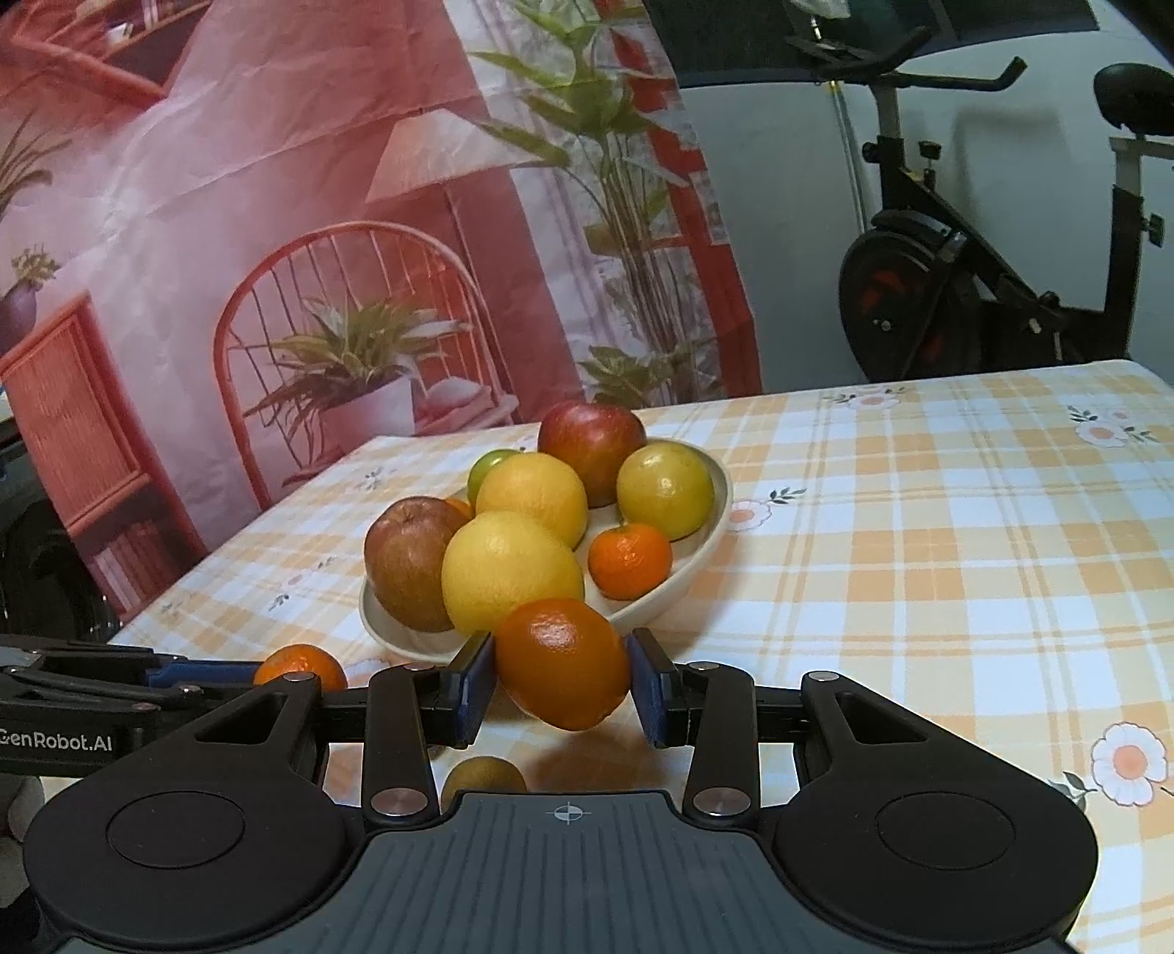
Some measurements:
1. Would rotating the camera to the left push the brownish apple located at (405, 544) further from the centre of view?
no
2. If an editor dragged the two together until they overlapped, respecting occlusion by depth, which of the orange located at (560, 660) or the brownish apple would stay fully visible?
the orange
3. To make the centring error on the brownish apple worse, should the camera be rotated right or left?
right
